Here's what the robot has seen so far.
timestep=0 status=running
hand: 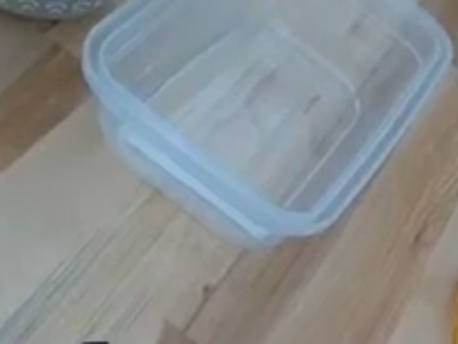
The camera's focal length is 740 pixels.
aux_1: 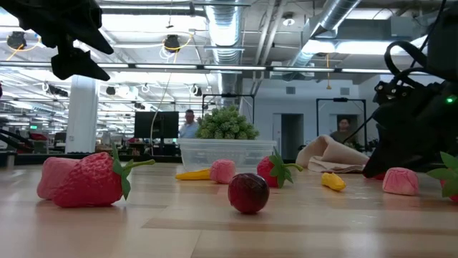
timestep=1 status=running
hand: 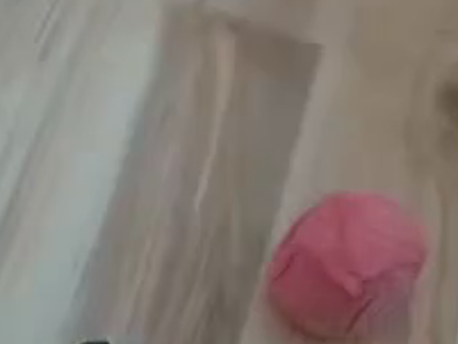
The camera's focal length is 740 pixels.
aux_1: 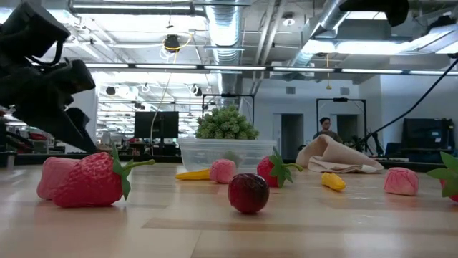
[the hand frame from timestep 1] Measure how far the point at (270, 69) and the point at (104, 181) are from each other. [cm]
approximately 5.1 cm

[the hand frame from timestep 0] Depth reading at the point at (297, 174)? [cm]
approximately 36.2 cm

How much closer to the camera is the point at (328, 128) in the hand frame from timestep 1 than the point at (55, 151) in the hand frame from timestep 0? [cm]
14.9 cm

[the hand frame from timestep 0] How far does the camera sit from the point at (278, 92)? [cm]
approximately 39.0 cm

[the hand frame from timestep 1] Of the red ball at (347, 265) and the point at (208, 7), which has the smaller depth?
the red ball at (347, 265)

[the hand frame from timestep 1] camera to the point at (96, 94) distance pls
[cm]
approximately 17.1 cm

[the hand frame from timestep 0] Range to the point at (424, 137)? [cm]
approximately 41.3 cm

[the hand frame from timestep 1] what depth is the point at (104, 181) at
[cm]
approximately 15.9 cm

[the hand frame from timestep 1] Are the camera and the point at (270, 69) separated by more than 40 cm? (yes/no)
no

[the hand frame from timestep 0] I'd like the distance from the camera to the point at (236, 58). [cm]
approximately 39.3 cm

